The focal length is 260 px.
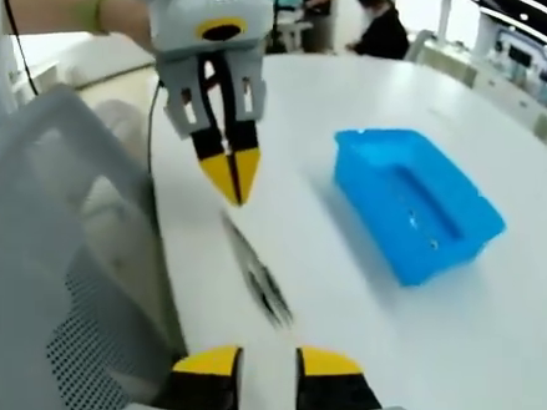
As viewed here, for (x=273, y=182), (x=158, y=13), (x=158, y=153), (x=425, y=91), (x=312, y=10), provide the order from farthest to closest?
(x=312, y=10), (x=425, y=91), (x=158, y=153), (x=273, y=182), (x=158, y=13)

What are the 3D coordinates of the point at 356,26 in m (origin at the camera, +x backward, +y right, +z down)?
(-2.990, 1.193, -2.543)

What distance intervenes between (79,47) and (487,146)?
14.990ft

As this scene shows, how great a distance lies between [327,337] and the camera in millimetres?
168

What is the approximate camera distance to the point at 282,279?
0.202 meters

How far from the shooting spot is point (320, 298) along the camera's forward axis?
0.625 feet

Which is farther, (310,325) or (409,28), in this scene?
(409,28)

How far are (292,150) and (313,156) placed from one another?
2.9 cm

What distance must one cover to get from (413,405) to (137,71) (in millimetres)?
4443

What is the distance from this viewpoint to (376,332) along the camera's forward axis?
6.67 inches

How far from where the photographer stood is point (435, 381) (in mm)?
135

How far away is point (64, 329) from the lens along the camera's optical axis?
4.21 inches

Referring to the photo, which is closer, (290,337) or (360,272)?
(290,337)

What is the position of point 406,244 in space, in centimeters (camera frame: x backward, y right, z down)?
(-18.6, 10.4, 3.0)

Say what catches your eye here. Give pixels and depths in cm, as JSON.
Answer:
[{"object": "tweezers", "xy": [261, 274], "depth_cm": 20.4}]

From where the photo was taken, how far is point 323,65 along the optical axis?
0.677 meters

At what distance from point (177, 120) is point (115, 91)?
3.437 meters

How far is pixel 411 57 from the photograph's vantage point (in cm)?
150.4
